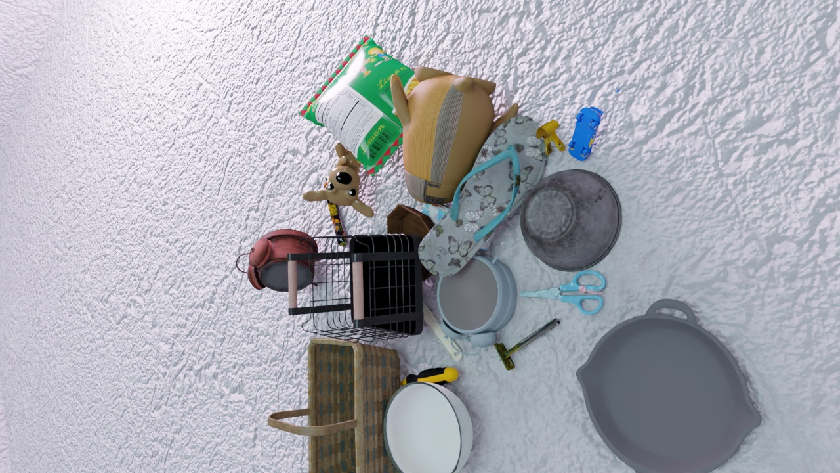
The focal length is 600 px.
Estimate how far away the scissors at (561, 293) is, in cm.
84.7
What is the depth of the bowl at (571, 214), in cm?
82.5
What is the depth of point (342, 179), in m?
1.05
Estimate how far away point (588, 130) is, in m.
0.82
